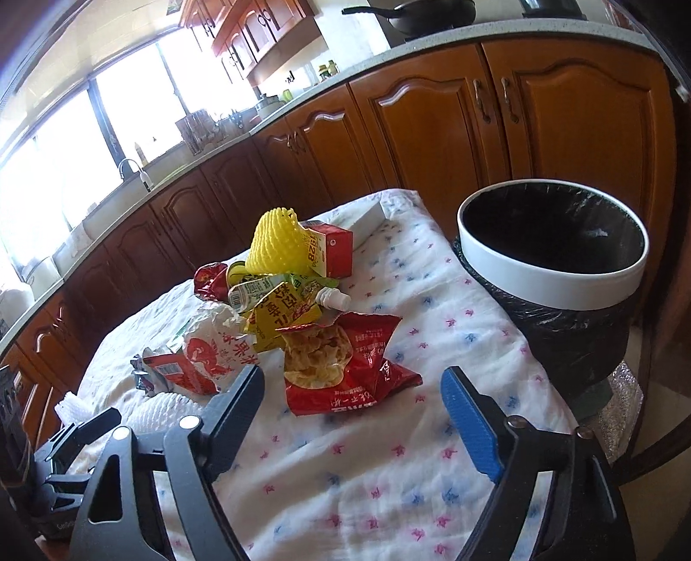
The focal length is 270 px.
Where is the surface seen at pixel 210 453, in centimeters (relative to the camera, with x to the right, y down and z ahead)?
(-4.3, 4.8, 6.3)

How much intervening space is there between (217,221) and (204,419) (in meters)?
1.557

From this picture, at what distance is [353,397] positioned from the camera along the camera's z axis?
0.143 metres

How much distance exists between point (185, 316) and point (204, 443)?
1.240 ft

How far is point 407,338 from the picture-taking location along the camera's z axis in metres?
0.188

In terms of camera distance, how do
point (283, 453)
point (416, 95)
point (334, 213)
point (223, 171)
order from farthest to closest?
1. point (223, 171)
2. point (416, 95)
3. point (334, 213)
4. point (283, 453)

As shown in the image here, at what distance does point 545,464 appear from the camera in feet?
0.167

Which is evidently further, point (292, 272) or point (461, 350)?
point (292, 272)

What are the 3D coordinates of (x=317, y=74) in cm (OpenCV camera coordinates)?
(-21.6, -140.5, 125.1)

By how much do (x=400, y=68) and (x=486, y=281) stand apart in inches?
26.75

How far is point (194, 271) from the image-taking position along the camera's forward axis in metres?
1.367

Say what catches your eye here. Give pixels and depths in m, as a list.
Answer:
- torn red chip bag (345, 367): 0.150 m

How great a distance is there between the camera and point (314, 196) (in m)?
1.287

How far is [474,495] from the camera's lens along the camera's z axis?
0.095 m

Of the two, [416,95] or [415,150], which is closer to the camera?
[416,95]

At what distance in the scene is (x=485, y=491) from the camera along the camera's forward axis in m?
0.094

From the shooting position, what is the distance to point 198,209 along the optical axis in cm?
127.8

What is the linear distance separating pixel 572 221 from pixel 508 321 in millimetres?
208
